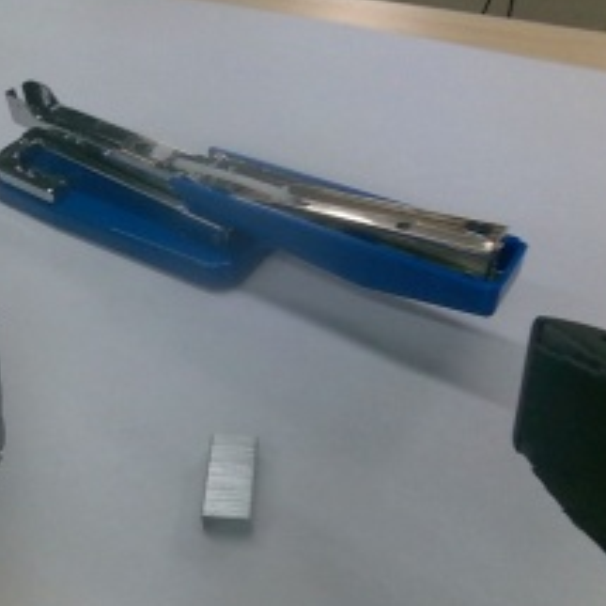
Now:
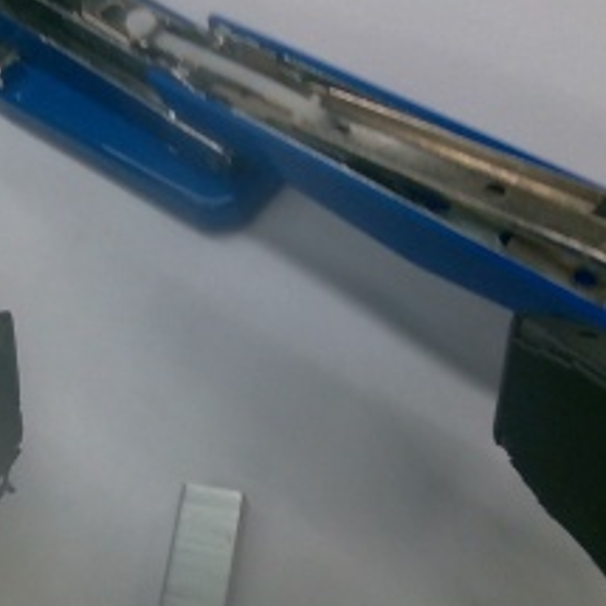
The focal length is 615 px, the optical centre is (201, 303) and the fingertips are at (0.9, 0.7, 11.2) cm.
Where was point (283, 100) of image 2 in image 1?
[264, 189]
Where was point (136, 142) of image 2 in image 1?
[155, 232]
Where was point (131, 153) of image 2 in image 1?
[151, 238]
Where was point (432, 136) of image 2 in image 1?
[363, 202]
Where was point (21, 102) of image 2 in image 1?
[65, 212]
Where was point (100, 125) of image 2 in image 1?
[127, 223]
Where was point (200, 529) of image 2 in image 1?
[226, 459]
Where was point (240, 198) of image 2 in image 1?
[236, 263]
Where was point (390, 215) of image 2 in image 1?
[338, 248]
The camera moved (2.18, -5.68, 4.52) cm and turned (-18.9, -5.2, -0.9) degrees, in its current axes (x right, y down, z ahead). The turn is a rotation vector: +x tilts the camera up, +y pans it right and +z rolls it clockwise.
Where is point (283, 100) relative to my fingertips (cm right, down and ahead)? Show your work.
Same point in image 1: (264, 189)
Lens distortion: small
With the camera's turn undone = (264, 189) rotated by (18.9, 5.2, 0.9) degrees = (337, -46)
Parallax in y = -46 - 100 = -146 px
Pixels from centre = -46 - 303 = -349 px
Depth = (focal length * move down - pixels from centre * move ahead) / parallax = (615 * (-5.68) - (-349) * 4.52) / (-146) = (-3493.2 - (-1577.48)) / (-146) = -1915.72 / (-146) = 13.1 cm
Right of the camera = (x - centre x) * depth / focal length = (283 - 201) * 13.1 / 615 = 1.7 cm
Down from the camera = (y - centre y) * depth / focal length = (100 - 303) * 13.1 / 615 = -4.3 cm
Offset = (right, down, depth) - fingertips = (1.7, -4.3, 13.1) - (0.9, 0.7, 11.2) = (0.8, -5.0, 1.9) cm
Between the fingers? no
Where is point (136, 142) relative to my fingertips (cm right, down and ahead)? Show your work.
Same point in image 1: (155, 232)
Lens distortion: small
With the camera's turn undone = (155, 232) rotated by (18.9, 5.2, 0.9) degrees = (213, 10)
Parallax in y = 10 - 142 = -132 px
Pixels from centre = 10 - 303 = -293 px
Depth = (focal length * move down - pixels from centre * move ahead) / parallax = (615 * (-5.68) - (-293) * 4.52) / (-132) = (-3493.2 - (-1324.36)) / (-132) = -2168.84 / (-132) = 16.4 cm
Right of the camera = (x - centre x) * depth / focal length = (136 - 201) * 16.4 / 615 = -1.7 cm
Down from the camera = (y - centre y) * depth / focal length = (142 - 303) * 16.4 / 615 = -4.3 cm
Offset = (right, down, depth) - fingertips = (-1.7, -4.3, 16.4) - (0.9, 0.7, 11.2) = (-2.6, -5.0, 5.2) cm
Between the fingers? no
